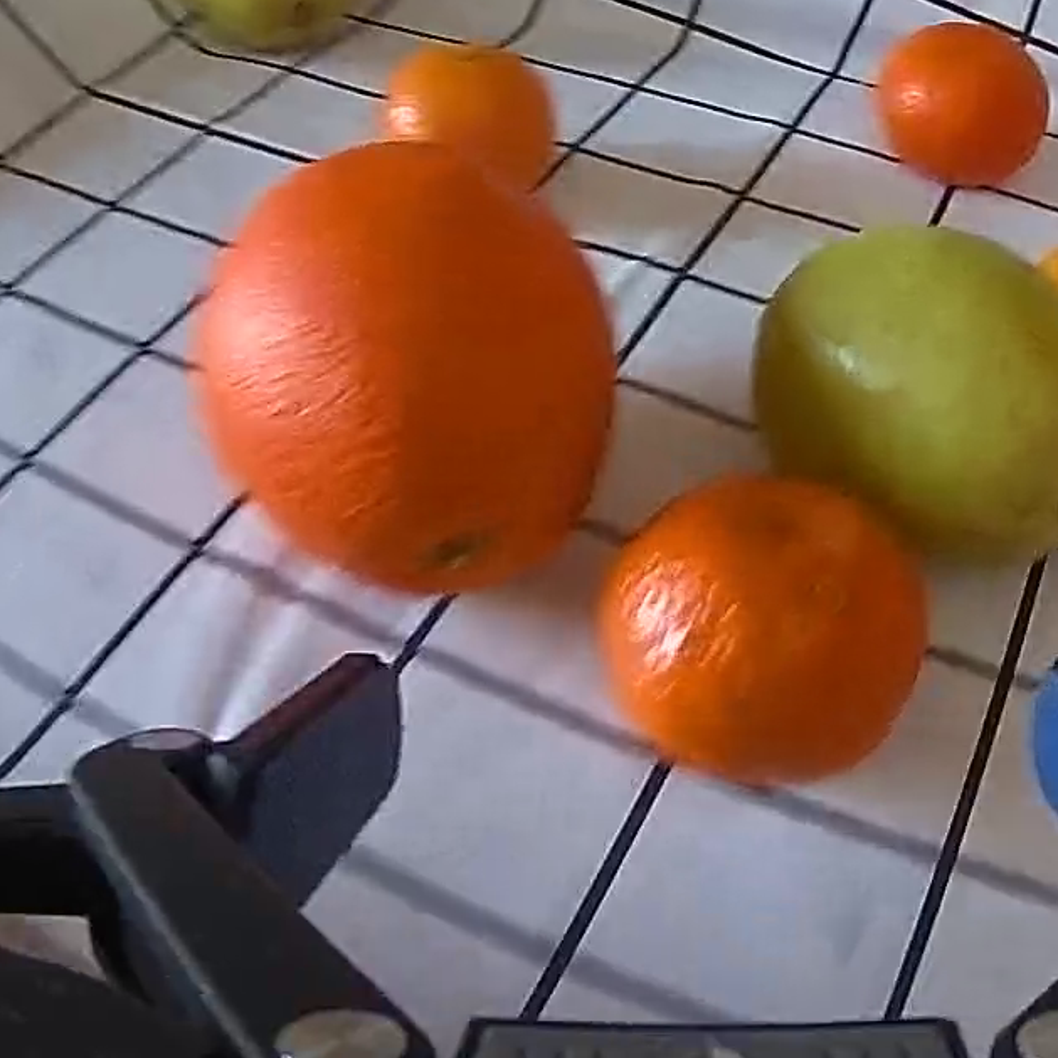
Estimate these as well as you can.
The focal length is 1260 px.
**Question:** I'm trying to figure out which is smaller in real life, the big orange seen at 404,342 or the tangerine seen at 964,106. Which is it?
**Answer:** The tangerine.

**Question:** What 3D move in camera directions (left/right, up/down, forward/back) takes the tangerine seen at 964,106 to the position of the big orange seen at 404,342? A rough figure will do.
**Answer:** 111 millimetres to the left, then 65 millimetres down, then 139 millimetres back.

